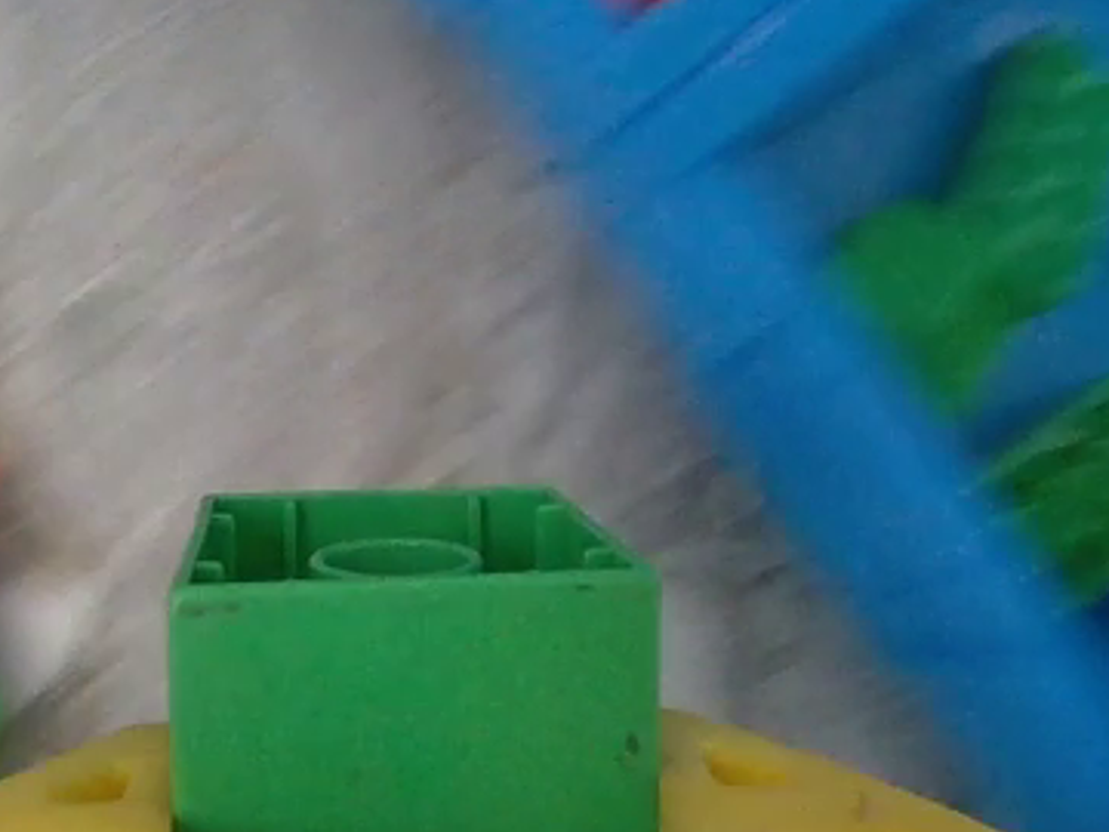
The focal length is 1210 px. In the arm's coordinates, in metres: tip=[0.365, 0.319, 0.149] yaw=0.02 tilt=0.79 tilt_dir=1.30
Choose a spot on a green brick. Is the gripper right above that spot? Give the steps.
Green brick: pixel (417, 790)
Spot straight below the gripper: (408, 786)
Offset right in the image ≈ -0.006 m
Offset up in the image ≈ 0.001 m
Image right, in the arm's axes = (cos(yaw), sin(yaw)) = (cos(0.02), sin(0.02)) = (1.000, 0.020)
Image up, in the arm's axes = (-sin(yaw), cos(yaw)) = (-0.020, 1.000)
Move = offset right × image right + offset up × image up = -0.006 × (1.000, 0.020) + 0.001 × (-0.020, 1.000) = (-0.006, 0.001) m
New position = tip + move = (0.365, 0.319) + (-0.006, 0.001) = (0.359, 0.320) m
Distance to move = √((-0.006)² + 0.001²) = 0.006 m
Lined up (within 0.02 m)? 0.006 < 0.02, so yes
